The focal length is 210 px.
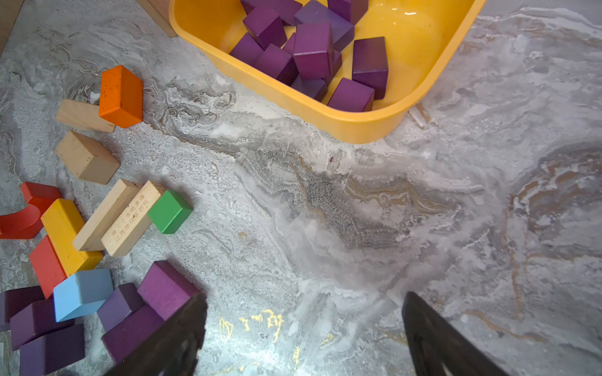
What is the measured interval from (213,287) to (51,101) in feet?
1.233

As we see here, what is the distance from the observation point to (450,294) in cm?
15.6

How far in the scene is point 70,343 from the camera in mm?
205

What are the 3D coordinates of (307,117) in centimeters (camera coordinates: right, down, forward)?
(0.6, -5.7, 18.3)

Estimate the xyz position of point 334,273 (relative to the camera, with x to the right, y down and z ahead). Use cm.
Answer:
(2.7, 6.5, 17.6)

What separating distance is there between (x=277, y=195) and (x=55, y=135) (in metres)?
0.343

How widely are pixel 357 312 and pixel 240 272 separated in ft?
0.344

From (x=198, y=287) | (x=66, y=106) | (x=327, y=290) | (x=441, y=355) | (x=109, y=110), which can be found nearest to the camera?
(x=441, y=355)

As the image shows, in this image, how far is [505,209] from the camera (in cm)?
15.9

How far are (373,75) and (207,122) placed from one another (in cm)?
17.9

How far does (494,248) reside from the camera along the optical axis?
15.6 centimetres

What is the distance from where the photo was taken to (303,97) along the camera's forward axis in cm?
14.1

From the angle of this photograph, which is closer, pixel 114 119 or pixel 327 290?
pixel 327 290

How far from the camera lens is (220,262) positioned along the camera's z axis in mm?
201

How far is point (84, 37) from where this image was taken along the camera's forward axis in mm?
332

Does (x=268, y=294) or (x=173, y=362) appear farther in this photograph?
(x=268, y=294)

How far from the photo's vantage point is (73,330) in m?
0.210

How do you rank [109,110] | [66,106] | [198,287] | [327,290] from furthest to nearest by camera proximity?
[66,106], [109,110], [198,287], [327,290]

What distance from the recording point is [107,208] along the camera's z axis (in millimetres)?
214

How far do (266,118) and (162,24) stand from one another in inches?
7.59

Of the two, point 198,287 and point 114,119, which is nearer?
point 198,287

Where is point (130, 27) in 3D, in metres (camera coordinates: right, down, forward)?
(-0.255, -0.223, 0.312)

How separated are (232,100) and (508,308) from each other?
0.957 ft
